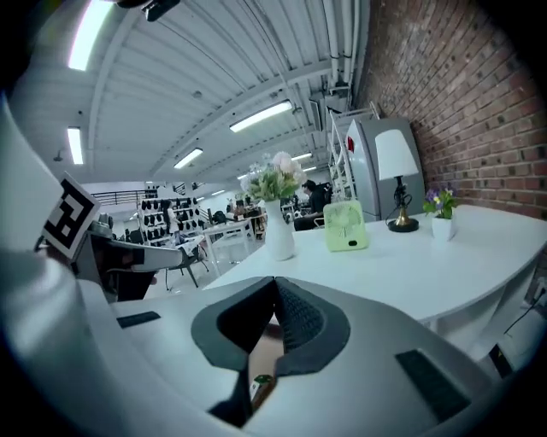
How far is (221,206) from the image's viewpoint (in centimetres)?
415.9

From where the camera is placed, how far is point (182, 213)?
3774mm

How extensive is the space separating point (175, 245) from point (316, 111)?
3.265 meters

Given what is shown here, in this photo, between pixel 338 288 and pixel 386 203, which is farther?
pixel 386 203

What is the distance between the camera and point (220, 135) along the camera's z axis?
268.8cm

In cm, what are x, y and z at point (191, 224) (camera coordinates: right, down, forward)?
(-286.2, 35.3, 401.3)

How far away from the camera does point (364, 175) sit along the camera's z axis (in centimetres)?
98.8

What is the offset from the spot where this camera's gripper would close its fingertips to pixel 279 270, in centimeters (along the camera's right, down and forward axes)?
(2.2, 10.7, 24.1)

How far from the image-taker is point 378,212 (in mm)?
895

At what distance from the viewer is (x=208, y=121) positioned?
77.48 inches

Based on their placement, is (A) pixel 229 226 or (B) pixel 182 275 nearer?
(A) pixel 229 226

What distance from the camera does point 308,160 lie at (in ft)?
12.685

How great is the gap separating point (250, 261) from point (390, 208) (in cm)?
114.2

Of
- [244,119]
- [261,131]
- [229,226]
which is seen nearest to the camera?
[229,226]

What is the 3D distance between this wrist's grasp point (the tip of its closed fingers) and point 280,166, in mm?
351

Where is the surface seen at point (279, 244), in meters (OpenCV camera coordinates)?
(0.015, 0.099, 0.419)

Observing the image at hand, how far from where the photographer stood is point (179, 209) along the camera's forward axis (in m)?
3.694

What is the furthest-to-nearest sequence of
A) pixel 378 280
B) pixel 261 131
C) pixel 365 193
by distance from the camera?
pixel 261 131
pixel 365 193
pixel 378 280

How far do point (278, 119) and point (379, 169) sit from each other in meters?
2.940

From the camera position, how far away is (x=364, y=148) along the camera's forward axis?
861mm

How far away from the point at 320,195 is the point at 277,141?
7.527 ft

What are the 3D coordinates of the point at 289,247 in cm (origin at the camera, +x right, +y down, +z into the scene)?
(5.0, 11.2, 42.2)

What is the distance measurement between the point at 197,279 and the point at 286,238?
7.074ft

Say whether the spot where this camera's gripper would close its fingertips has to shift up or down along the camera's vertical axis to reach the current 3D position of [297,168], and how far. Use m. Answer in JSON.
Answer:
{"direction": "up", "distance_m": 0.202}

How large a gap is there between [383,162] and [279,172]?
1.317 feet

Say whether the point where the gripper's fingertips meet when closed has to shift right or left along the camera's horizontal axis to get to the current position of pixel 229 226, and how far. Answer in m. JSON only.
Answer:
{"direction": "left", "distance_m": 0.585}

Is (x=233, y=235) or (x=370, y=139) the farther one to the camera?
(x=233, y=235)
